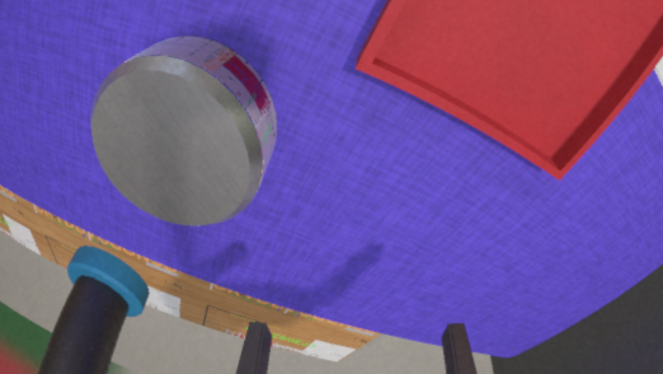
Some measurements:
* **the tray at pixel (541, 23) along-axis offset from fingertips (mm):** 68
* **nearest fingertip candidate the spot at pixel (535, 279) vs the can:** can
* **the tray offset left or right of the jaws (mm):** right 75
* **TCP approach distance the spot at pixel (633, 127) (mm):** 70
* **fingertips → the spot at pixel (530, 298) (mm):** 198
